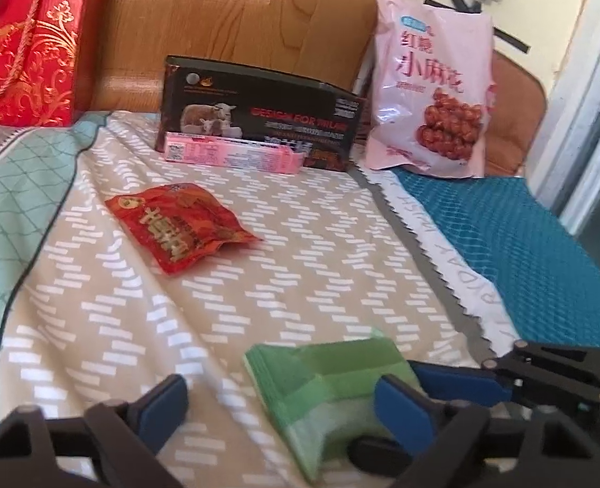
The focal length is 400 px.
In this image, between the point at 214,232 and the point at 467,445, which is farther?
the point at 214,232

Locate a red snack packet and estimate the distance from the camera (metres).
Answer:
(175,227), 0.226 metres

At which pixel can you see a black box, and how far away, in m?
(262, 109), 0.359 m

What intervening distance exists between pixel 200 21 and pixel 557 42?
0.638m

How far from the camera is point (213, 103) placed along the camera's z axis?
34.0 cm

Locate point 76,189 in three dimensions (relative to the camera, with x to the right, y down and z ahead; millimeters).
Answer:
(-162, -44, 253)

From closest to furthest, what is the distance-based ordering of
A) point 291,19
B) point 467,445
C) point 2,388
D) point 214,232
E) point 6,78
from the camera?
point 467,445 < point 2,388 < point 214,232 < point 6,78 < point 291,19

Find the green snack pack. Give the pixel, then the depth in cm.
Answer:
[325, 394], 14.3 cm

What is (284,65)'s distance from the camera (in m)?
0.508

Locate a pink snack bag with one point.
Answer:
[433, 85]

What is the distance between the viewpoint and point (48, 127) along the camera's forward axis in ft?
1.174

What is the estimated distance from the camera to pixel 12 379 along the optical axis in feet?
0.387

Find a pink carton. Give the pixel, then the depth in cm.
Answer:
[231, 155], 34.5 cm

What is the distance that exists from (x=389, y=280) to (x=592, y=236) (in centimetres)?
55.1

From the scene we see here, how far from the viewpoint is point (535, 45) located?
562mm

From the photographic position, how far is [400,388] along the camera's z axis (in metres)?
0.118

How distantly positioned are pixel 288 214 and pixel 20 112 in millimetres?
329

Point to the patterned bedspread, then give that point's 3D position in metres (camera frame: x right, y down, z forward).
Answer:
[303,266], at (0.002, 0.014, 0.246)

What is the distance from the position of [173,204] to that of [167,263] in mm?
51

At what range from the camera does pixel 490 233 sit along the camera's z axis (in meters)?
0.386

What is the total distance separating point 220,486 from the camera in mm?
121

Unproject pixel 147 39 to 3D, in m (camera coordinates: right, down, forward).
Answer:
(-0.193, -0.271, 0.434)

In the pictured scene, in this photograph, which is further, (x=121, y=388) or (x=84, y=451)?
(x=121, y=388)
